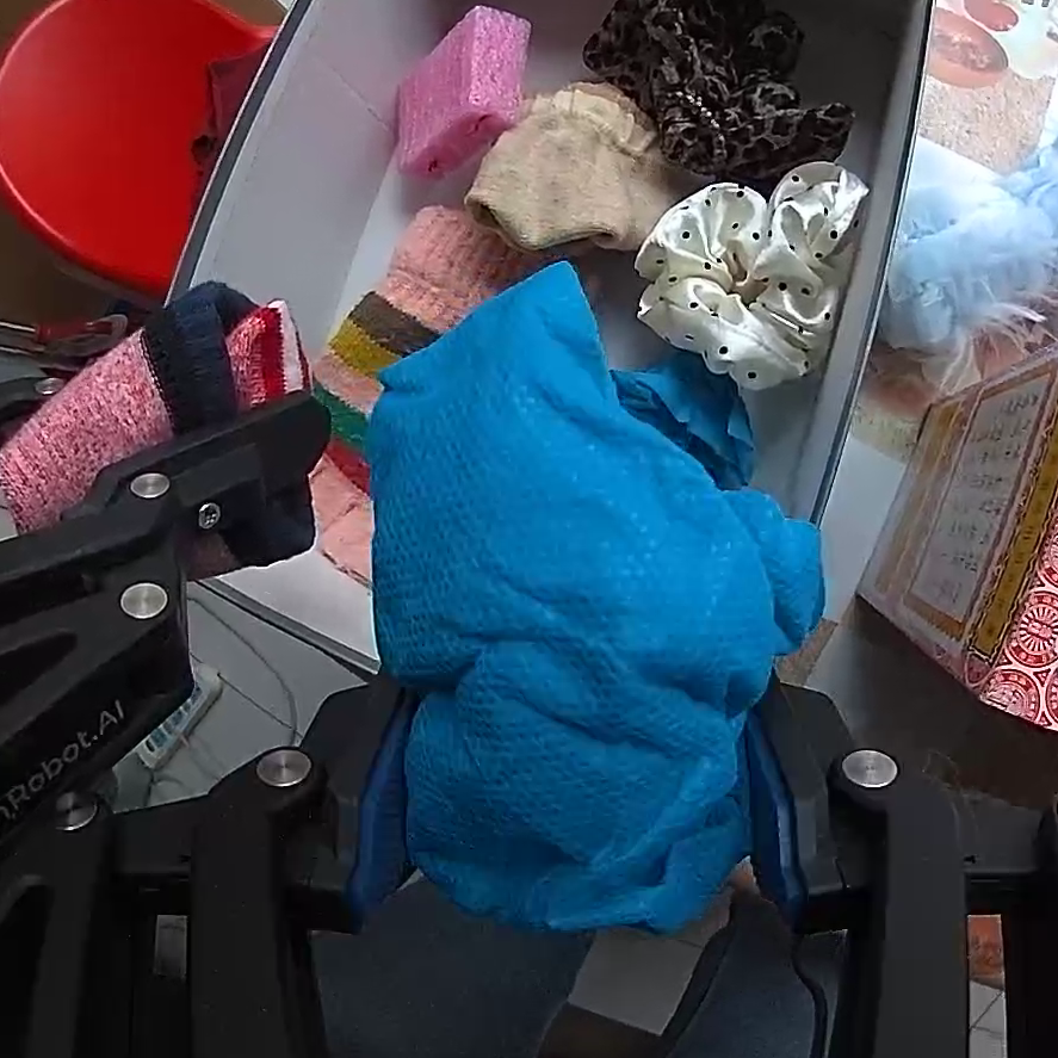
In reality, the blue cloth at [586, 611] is 5.2 cm wide.
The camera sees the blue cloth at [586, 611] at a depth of 6.7 cm.
